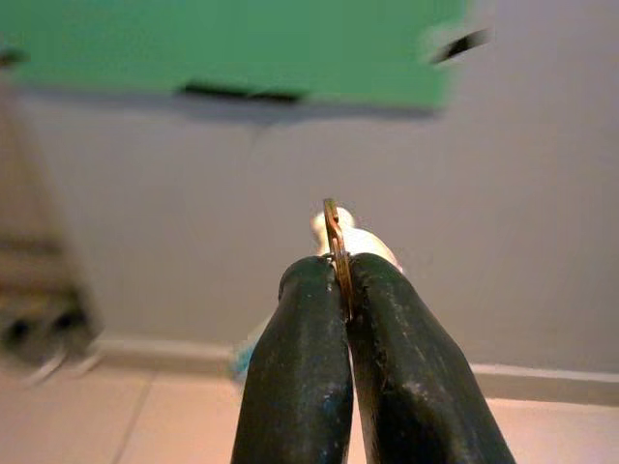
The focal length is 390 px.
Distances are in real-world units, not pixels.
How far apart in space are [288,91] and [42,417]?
2.687 ft

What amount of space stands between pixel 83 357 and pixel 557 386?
1032mm

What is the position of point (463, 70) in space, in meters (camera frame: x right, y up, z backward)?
(0.191, 0.200, -0.482)

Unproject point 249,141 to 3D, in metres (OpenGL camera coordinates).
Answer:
(-0.088, 0.127, -0.560)

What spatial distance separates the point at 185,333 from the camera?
822mm

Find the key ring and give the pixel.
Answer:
(335, 253)

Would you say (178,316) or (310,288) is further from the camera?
(178,316)

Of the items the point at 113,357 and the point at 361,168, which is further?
the point at 113,357

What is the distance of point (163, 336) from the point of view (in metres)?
0.831

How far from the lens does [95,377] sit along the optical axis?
85.9 centimetres

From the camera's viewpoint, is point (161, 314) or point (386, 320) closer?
point (386, 320)

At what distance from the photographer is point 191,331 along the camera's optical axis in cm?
81.5

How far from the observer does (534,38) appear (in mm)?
460

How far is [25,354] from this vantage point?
2.864 feet

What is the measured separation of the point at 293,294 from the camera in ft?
0.237

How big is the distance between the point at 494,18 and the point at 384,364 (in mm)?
514

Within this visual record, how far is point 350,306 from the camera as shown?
0.077 meters

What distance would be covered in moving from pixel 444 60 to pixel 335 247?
1.533ft
